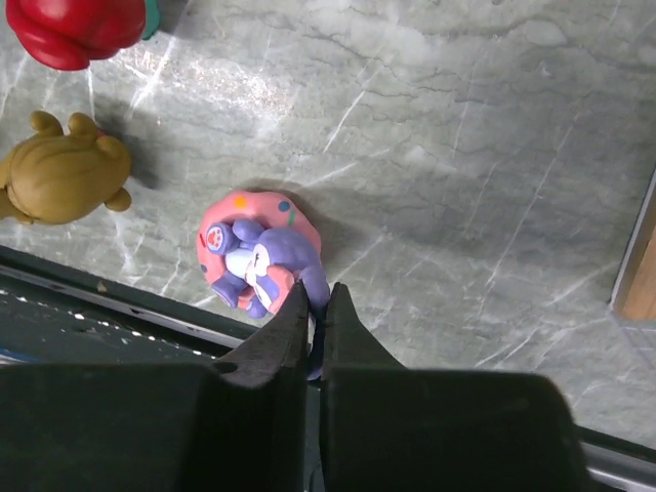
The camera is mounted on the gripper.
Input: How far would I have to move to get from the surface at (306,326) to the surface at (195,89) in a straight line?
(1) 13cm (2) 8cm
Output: 1
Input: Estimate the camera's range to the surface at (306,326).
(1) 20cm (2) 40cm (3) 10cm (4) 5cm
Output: 3
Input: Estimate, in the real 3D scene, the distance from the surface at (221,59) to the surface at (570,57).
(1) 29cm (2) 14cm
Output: 2
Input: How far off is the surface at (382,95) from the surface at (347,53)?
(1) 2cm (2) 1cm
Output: 1
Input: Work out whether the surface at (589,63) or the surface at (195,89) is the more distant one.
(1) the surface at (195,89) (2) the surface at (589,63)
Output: 1
